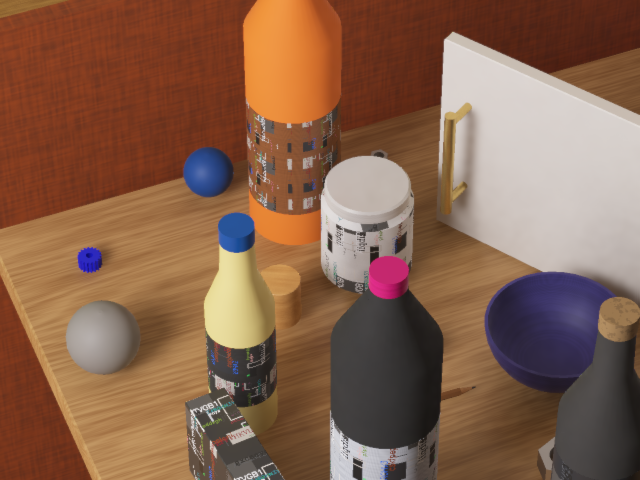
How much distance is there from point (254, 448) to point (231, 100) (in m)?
0.58

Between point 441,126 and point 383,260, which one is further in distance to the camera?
point 441,126

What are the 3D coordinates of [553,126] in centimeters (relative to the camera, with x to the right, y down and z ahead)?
(20.6, -10.0, 202.8)

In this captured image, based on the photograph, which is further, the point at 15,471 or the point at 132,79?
the point at 15,471

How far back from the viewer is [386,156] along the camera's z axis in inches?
88.99

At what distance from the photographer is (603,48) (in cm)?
254.6

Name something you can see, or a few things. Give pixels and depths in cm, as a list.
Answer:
- ball (103, 337): 202.1 cm

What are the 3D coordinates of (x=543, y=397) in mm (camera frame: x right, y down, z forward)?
(199, 141, 2047)

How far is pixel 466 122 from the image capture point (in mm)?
2095

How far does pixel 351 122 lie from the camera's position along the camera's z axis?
2466 millimetres

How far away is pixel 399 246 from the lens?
82.78 inches

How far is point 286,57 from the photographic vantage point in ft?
6.63

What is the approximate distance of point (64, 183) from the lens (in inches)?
92.86

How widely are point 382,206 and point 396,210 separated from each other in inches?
0.54

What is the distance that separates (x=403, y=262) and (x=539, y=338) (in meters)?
0.39

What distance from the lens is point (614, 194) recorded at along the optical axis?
2032mm

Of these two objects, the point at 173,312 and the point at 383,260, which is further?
the point at 173,312

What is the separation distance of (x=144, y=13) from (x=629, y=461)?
2.434 feet
